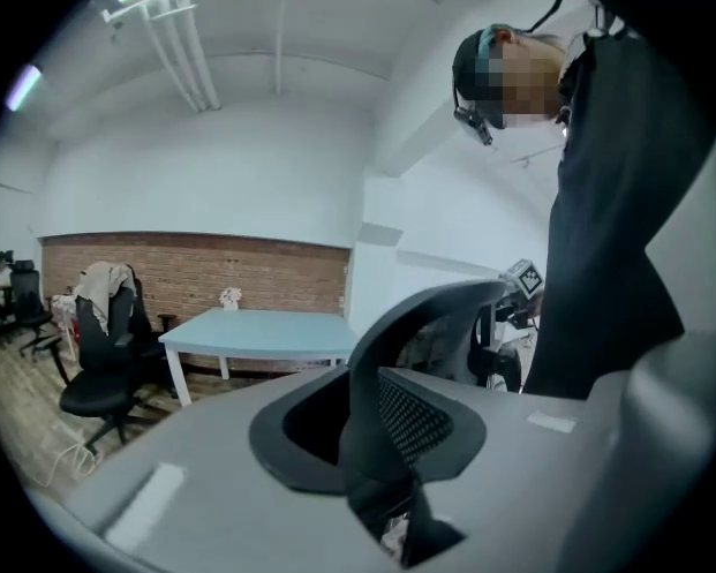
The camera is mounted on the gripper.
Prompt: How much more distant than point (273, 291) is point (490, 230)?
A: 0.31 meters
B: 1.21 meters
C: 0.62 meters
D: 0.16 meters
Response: C

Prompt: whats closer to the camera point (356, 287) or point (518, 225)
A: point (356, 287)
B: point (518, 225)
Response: A

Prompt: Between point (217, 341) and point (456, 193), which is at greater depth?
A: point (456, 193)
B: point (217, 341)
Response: A

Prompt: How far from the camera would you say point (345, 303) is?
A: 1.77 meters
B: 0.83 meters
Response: A

